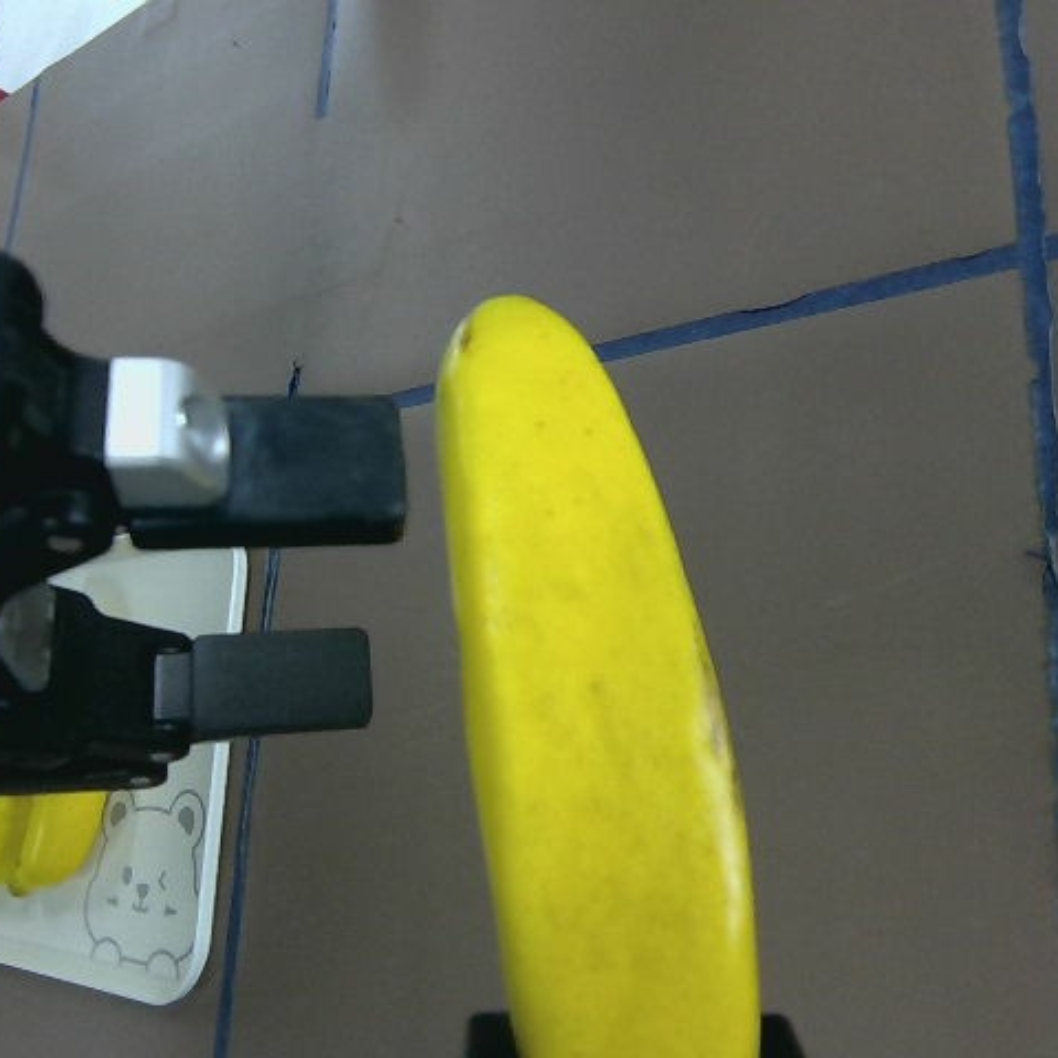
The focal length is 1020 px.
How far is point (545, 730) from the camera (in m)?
0.118
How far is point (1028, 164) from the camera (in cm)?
37.0
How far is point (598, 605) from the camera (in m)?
0.124
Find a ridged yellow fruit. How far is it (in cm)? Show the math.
Pixel: (594, 717)
Edge pixels: (465, 703), (711, 664)
Size in the image = √((711 - 465)² + (703 - 664)²) = 249 px
Actual size ≈ 3.0 cm
Depth = focal length × actual size / size in the image = 1020 × 3.0 / 249 = 12.3 cm
